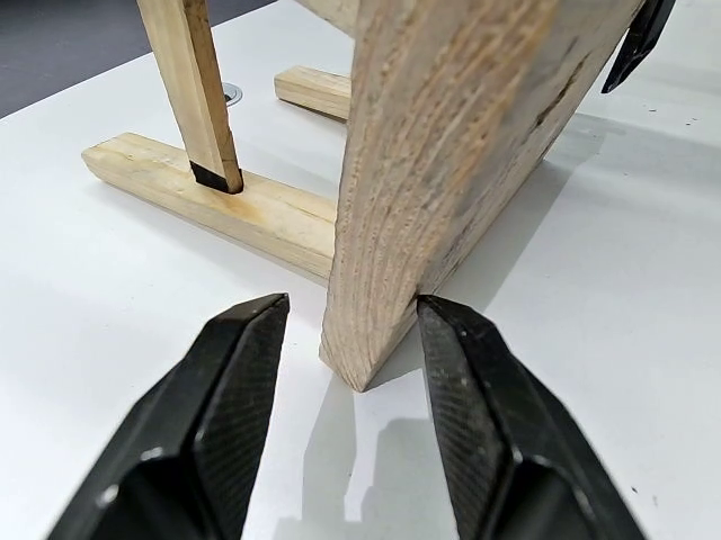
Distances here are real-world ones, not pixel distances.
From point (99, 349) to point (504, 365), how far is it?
0.584ft

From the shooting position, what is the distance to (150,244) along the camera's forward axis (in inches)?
8.03

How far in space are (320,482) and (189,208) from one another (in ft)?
0.550

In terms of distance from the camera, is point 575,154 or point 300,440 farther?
point 575,154

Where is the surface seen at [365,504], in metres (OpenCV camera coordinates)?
(0.002, 0.076, 0.119)

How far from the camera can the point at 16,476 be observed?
12.6cm

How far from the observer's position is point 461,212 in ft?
0.239

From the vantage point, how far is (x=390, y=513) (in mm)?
118

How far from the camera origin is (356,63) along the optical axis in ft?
0.218

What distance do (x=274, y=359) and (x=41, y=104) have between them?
40.2 centimetres

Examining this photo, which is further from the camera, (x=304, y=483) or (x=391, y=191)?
(x=304, y=483)

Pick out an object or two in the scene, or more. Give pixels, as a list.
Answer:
- crossbar (193, 79)

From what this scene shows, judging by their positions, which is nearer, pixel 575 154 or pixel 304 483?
pixel 304 483

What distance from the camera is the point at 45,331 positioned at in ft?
0.542

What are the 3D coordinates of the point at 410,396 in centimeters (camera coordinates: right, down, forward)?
(2.1, 4.7, 14.7)

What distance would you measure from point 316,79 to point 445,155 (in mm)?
297

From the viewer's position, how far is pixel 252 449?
0.241ft

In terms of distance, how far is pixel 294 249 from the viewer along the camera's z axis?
177 millimetres
